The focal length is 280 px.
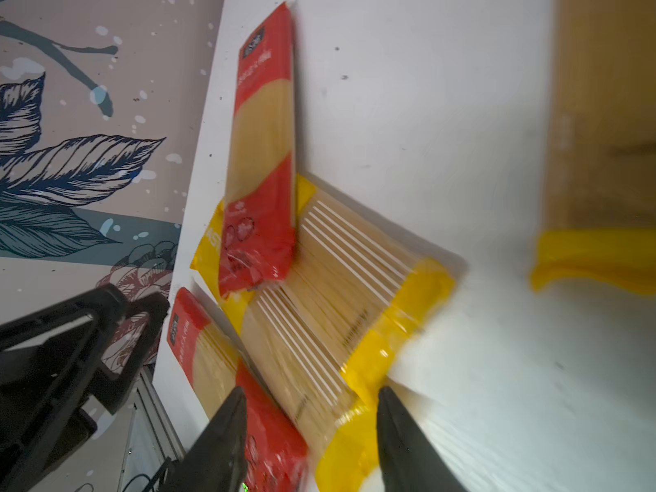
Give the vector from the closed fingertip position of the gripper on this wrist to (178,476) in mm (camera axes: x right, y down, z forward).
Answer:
(-26, -2, -36)

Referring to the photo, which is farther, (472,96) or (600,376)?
(472,96)

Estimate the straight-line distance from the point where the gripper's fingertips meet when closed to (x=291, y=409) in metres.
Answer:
0.138

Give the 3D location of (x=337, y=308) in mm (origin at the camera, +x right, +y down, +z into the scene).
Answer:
(6, 40, 191)

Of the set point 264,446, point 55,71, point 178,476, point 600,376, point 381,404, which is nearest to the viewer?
point 178,476

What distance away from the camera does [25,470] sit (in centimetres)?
10.3

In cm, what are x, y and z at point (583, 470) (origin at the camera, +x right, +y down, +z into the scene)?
(10.9, 9.0, 12.7)

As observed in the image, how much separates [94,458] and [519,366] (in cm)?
70.8

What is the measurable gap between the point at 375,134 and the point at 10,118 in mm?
494

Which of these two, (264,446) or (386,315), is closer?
(386,315)

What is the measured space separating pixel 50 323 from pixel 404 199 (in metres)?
0.207

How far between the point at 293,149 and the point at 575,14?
0.618 ft

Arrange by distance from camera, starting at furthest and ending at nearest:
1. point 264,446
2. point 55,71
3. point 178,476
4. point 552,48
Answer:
point 55,71, point 264,446, point 552,48, point 178,476

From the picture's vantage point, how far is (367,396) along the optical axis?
0.552 ft

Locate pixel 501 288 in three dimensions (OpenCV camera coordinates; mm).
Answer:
(92, 21, 154)

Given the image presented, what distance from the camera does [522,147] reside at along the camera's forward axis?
154 mm

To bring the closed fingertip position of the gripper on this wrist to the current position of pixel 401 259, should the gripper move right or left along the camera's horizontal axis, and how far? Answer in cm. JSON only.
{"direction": "right", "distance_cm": 5.1}

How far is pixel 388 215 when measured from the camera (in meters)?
0.202

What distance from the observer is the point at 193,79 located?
49.7 cm

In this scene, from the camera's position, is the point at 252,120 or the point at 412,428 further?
the point at 252,120

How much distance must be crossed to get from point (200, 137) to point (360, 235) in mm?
393

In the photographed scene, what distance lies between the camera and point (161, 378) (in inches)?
17.79

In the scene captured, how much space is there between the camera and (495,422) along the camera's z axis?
149 mm

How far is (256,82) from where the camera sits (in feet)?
0.926

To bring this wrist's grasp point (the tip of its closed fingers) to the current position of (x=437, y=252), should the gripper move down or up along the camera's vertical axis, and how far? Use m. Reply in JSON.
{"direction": "up", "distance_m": 0.045}

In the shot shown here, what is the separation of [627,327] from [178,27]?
2.127 ft

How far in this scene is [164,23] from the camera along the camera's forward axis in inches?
17.68
